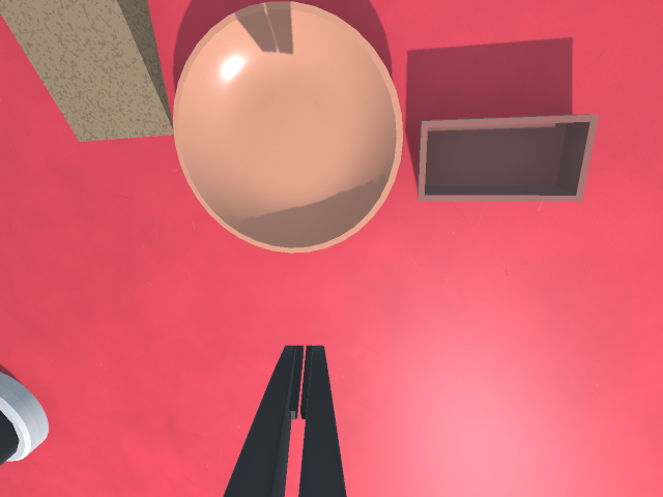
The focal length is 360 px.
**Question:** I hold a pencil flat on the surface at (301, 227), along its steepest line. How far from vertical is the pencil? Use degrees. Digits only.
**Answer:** 50

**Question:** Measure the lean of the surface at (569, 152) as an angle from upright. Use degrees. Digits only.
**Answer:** 0

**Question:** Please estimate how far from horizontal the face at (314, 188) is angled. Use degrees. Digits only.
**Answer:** 2

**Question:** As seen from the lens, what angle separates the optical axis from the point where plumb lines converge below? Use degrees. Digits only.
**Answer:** 23

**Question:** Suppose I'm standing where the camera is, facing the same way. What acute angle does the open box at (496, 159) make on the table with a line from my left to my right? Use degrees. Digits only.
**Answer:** 2

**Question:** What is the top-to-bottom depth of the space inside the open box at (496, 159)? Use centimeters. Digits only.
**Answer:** 2.3

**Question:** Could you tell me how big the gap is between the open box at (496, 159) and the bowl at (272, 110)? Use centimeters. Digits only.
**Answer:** 0.8

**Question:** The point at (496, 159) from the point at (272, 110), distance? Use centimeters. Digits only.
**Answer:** 11.7

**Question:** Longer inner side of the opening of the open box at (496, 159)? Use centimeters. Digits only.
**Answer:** 6.3

